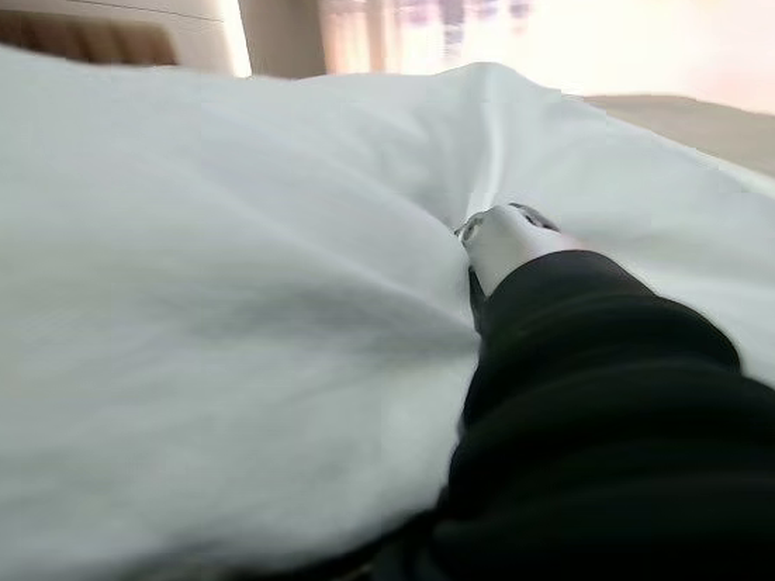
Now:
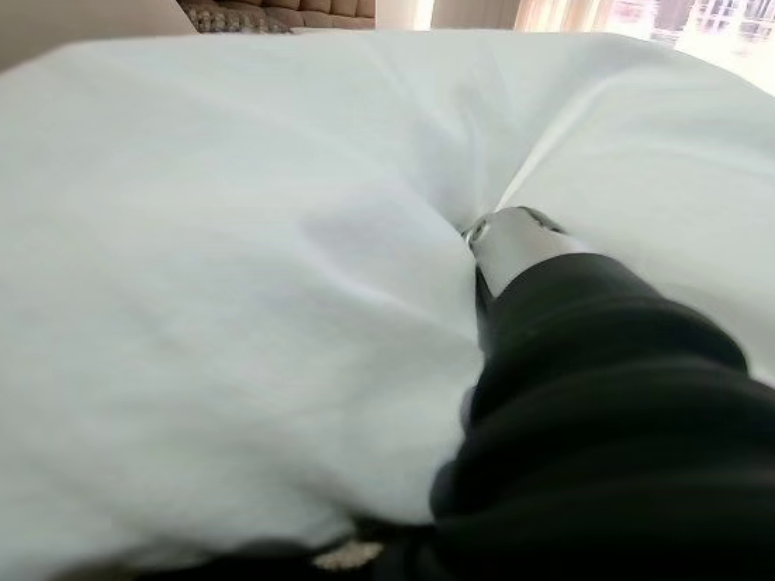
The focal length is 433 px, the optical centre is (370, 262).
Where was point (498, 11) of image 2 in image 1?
[305, 40]
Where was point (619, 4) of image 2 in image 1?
[407, 12]
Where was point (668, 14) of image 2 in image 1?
[450, 12]
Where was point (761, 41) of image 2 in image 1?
[528, 16]
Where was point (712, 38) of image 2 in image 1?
[491, 23]
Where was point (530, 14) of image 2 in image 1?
[337, 37]
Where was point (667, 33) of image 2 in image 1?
[454, 27]
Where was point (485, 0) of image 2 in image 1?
[292, 32]
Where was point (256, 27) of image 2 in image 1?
hidden
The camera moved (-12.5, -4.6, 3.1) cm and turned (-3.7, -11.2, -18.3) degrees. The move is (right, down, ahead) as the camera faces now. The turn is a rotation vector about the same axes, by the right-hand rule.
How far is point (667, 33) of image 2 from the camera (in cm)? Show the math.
Same point in image 1: (454, 27)
Lens distortion: small
Corrected for the turn = (454, 27) rotated by (3.7, 11.2, 18.3) degrees = (635, 27)
Shift in x = 635 - 667 = -32 px
Pixels from centre = 635 - 370 = 265 px
Depth = (focal length * move right - pixels from centre * move ahead) / shift = (433 * (-12.5) - 265 * 3.1) / (-32) = (-5412.5 - 821.5) / (-32) = -6234 / (-32) = 194.8 cm
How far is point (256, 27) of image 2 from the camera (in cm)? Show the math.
Same point in image 1: hidden, so can't triangulate
Depth by eye ~ 107.3 cm
